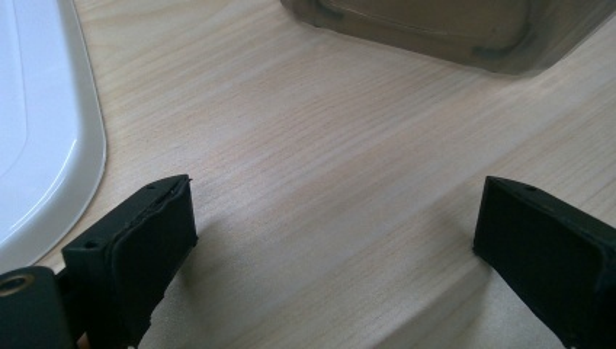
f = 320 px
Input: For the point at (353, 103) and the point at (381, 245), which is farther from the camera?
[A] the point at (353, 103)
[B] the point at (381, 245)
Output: A
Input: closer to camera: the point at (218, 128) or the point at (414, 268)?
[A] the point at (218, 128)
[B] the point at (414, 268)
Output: B
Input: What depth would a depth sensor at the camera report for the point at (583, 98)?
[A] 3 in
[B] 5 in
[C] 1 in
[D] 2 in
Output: B
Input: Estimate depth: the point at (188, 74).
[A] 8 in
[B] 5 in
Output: B
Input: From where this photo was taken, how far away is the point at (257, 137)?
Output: 5 in.
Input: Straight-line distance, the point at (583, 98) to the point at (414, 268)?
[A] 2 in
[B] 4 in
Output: B
